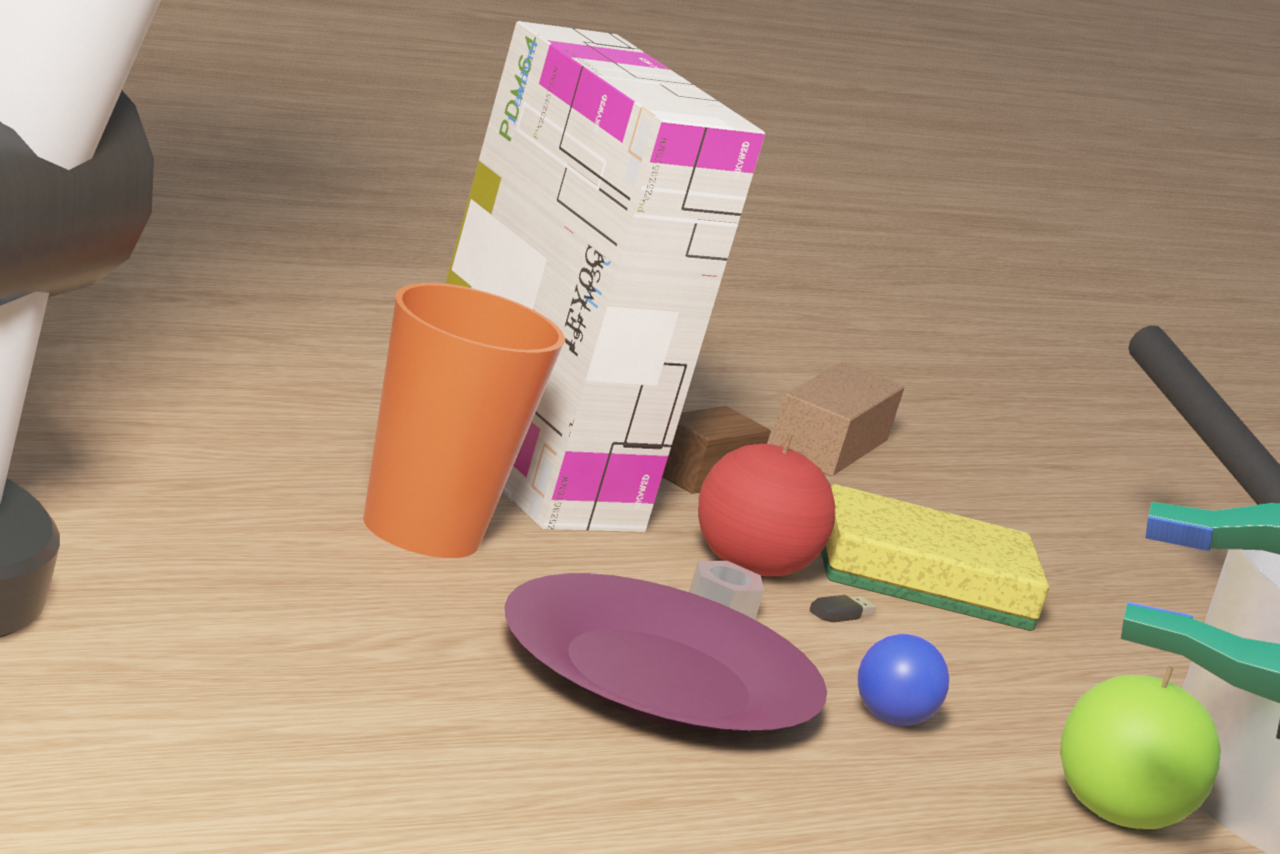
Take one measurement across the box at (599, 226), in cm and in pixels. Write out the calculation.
Real span ≈ 24.0 cm
Edges: (522, 510), (647, 55)
Span in the image = √((647 - 522)² + (510 - 55)²) = 472 px
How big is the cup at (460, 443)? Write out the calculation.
Real span ≈ 13.2 cm
Edges: (443, 557), (484, 291)
Span in the image = √((484 - 443)² + (557 - 291)²) = 269 px
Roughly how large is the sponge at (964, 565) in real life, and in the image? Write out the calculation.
Real span ≈ 11.6 cm
Edges: (832, 532), (1049, 587)
Span in the image = √((1049 - 832)² + (587 - 532)²) = 224 px
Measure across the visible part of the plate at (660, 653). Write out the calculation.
Real span ≈ 15.1 cm
Edges: (506, 602), (822, 707)
Span in the image = √((822 - 506)² + (707 - 602)²) = 333 px
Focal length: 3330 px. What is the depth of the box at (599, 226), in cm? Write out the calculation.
Distance from the camera = focal length · real span / span in the image = 3330 · 24.0 / 472 = 169.3 cm
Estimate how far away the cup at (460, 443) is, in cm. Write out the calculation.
Distance from the camera = focal length · real span / span in the image = 3330 · 13.2 / 269 = 163.4 cm
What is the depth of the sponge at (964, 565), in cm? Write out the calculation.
Distance from the camera = focal length · real span / span in the image = 3330 · 11.6 / 224 = 172.4 cm
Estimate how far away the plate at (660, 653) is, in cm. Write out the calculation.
Distance from the camera = focal length · real span / span in the image = 3330 · 15.1 / 333 = 151.0 cm
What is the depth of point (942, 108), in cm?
282.7
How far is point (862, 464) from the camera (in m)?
1.893
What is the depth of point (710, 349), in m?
2.016
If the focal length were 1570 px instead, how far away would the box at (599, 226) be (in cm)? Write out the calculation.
Distance from the camera = focal length · real span / span in the image = 1570 · 24.0 / 472 = 79.8 cm
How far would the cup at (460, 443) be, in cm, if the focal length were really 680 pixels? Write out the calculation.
Distance from the camera = focal length · real span / span in the image = 680 · 13.2 / 269 = 33.4 cm
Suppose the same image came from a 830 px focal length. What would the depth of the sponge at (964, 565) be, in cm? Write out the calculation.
Distance from the camera = focal length · real span / span in the image = 830 · 11.6 / 224 = 43.0 cm
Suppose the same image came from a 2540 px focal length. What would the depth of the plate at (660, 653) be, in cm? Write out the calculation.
Distance from the camera = focal length · real span / span in the image = 2540 · 15.1 / 333 = 115.2 cm
